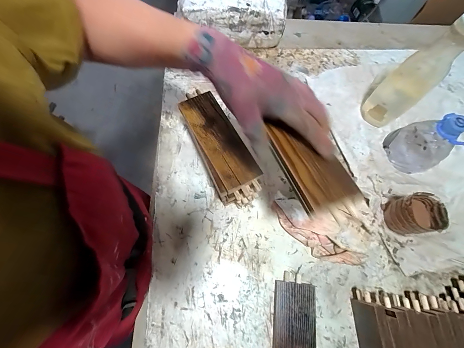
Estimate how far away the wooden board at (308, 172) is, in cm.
25.4
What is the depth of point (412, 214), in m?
0.376
